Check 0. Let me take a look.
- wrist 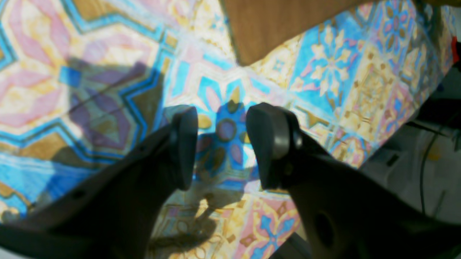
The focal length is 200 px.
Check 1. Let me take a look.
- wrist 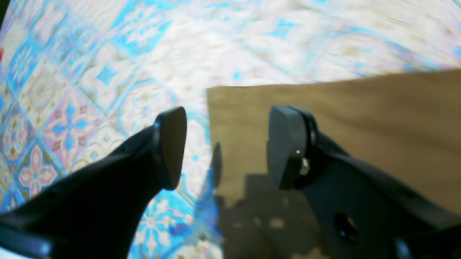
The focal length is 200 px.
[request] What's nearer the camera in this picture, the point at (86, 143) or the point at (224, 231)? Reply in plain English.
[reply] Comparing the point at (86, 143) with the point at (224, 231), the nearer to the camera is the point at (224, 231).
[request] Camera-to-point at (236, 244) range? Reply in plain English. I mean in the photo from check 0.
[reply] The camera is separated from the point at (236, 244) by 17.8 cm.
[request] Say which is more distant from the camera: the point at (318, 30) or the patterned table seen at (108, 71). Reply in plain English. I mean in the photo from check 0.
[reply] Depth comparison of the point at (318, 30) and the patterned table seen at (108, 71): the farther is the point at (318, 30).
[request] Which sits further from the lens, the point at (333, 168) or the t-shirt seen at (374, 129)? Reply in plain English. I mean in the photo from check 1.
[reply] Between the t-shirt seen at (374, 129) and the point at (333, 168), the one lying at greater depth is the t-shirt seen at (374, 129).
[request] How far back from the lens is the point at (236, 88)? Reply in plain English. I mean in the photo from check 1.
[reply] Seen from the camera, the point at (236, 88) lies at a depth of 22.3 cm.
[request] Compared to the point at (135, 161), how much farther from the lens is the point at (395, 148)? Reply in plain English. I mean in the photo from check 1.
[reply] With the point at (135, 161) set to zero depth, the point at (395, 148) sits at 10.2 cm.
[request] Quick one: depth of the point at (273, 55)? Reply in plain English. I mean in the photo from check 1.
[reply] The range from the camera to the point at (273, 55) is 21.8 cm.
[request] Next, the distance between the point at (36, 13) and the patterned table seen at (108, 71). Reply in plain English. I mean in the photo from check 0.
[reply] The real-world distance between the point at (36, 13) and the patterned table seen at (108, 71) is approximately 3.4 cm.
